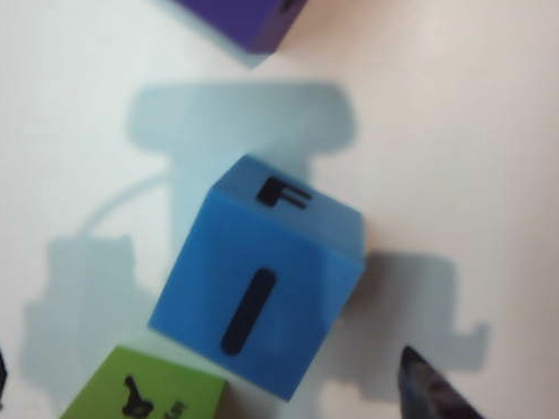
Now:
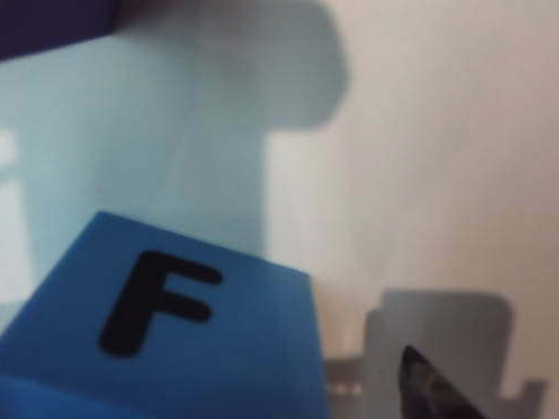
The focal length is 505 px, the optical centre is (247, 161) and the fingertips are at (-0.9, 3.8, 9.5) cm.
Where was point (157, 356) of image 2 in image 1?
[283, 211]
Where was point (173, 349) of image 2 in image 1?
[289, 212]
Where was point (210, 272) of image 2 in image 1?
[305, 194]
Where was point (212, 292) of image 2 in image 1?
[306, 201]
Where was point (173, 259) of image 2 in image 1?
[285, 184]
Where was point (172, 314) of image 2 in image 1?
[288, 201]
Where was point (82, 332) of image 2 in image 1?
[248, 192]
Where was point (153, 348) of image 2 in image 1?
[281, 209]
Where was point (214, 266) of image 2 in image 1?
[307, 193]
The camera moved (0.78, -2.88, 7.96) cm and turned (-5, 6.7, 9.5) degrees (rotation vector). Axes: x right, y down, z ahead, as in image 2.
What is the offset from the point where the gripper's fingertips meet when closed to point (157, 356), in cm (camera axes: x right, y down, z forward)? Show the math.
Same point in image 1: (283, 211)
Lens distortion: small
Corrected for the turn = (283, 211) rotated by (5, -6.7, -9.5) degrees = (228, 165)
Parallax in y = 165 - 356 = -191 px
Pixels from centre = 165 - 161 = 4 px
Depth = (focal length * move down - pixels from centre * move ahead) / parallax = (505 * (-2.88) - 4 * 7.96) / (-191) = (-1454.4 - 31.84) / (-191) = -1486.24 / (-191) = 7.8 cm
Right of the camera = (x - centre x) * depth / focal length = (157 - 247) * 7.8 / 505 = -1.4 cm
Down from the camera = (y - centre y) * depth / focal length = (356 - 161) * 7.8 / 505 = 3.0 cm
From the fingertips = (right, down, depth) - fingertips = (-1.4, 3.0, 7.8) - (-0.9, 3.8, 9.5) = (-0.5, -0.8, -1.7) cm
Is that point where the fingertips would close? maybe
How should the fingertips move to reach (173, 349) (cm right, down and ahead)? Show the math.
Same point in image 1: (289, 212)
Lens distortion: small
Corrected for the turn = (289, 212) rotated by (5, -6.7, -9.5) degrees = (234, 165)
Parallax in y = 165 - 349 = -184 px
Pixels from centre = 165 - 161 = 4 px
Depth = (focal length * move down - pixels from centre * move ahead) / parallax = (505 * (-2.88) - 4 * 7.96) / (-184) = (-1454.4 - 31.84) / (-184) = -1486.24 / (-184) = 8.1 cm
Right of the camera = (x - centre x) * depth / focal length = (173 - 247) * 8.1 / 505 = -1.2 cm
Down from the camera = (y - centre y) * depth / focal length = (349 - 161) * 8.1 / 505 = 3.0 cm
From the fingertips = (right, down, depth) - fingertips = (-1.2, 3.0, 8.1) - (-0.9, 3.8, 9.5) = (-0.3, -0.8, -1.4) cm
Is that point where the fingertips would close? maybe
